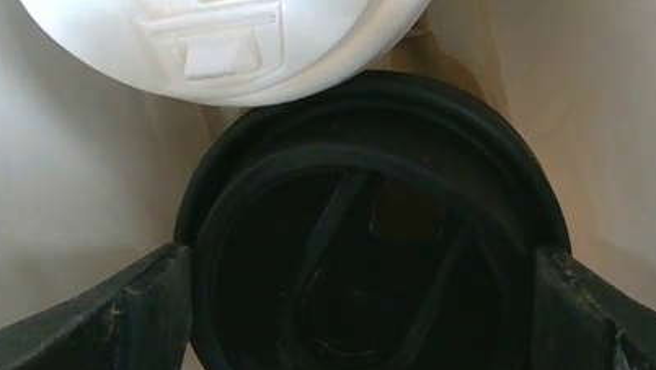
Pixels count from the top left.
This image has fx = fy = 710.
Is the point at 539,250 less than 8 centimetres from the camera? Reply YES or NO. NO
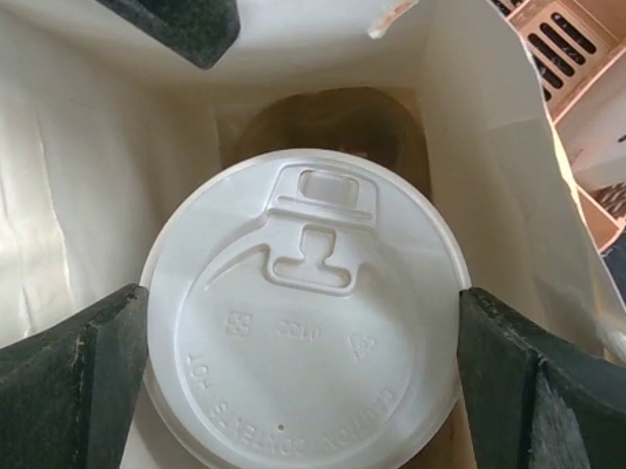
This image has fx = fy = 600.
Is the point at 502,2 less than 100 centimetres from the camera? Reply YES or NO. YES
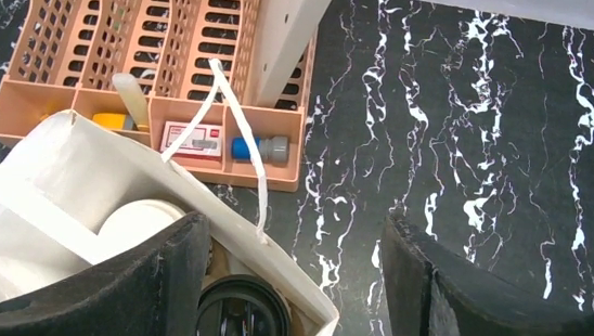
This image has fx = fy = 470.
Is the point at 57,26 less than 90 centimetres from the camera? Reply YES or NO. YES
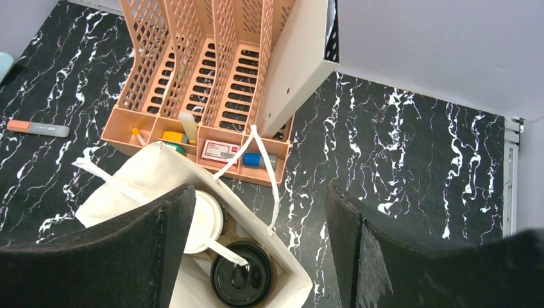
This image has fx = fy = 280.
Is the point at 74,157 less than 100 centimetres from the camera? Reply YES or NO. YES
